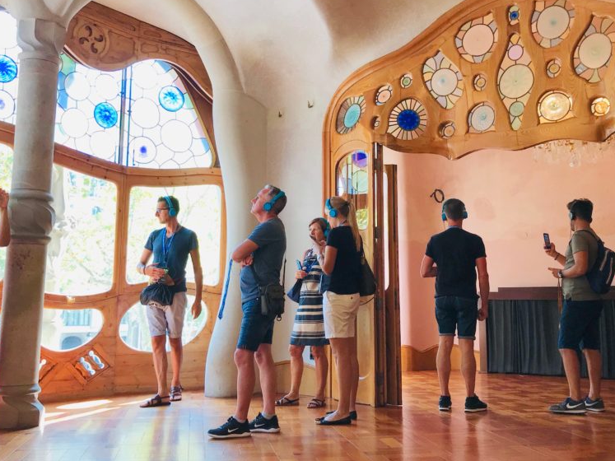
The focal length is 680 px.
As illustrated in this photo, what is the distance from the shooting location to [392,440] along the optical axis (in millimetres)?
3822

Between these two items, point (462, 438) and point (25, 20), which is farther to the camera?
point (25, 20)

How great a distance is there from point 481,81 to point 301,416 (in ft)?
9.49

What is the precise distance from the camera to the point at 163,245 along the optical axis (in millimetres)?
5497

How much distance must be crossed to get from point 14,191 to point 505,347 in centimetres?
571

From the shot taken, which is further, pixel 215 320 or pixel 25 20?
pixel 215 320

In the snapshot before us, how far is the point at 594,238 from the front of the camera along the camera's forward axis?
4738 millimetres

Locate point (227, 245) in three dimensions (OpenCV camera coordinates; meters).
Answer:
(-0.73, 0.14, 6.22)

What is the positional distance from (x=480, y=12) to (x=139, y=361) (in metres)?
4.37

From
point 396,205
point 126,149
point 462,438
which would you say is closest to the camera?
point 462,438

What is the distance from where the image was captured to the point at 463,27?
540 cm

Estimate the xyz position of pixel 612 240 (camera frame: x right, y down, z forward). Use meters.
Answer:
(3.58, 0.12, 7.85)

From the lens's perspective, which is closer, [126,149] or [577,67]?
[577,67]

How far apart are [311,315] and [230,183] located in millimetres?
1889

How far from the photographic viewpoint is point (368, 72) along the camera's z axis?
5844 mm

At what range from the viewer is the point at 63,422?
4.67 meters

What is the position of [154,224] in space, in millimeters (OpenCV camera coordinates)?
(-1525, -65, 6830)

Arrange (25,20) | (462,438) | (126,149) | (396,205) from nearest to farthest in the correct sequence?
(462,438), (25,20), (396,205), (126,149)

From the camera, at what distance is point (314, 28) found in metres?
5.91

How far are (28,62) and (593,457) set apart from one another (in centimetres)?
424

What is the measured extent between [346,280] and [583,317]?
171cm

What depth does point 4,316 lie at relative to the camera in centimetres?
456

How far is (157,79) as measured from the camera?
696cm
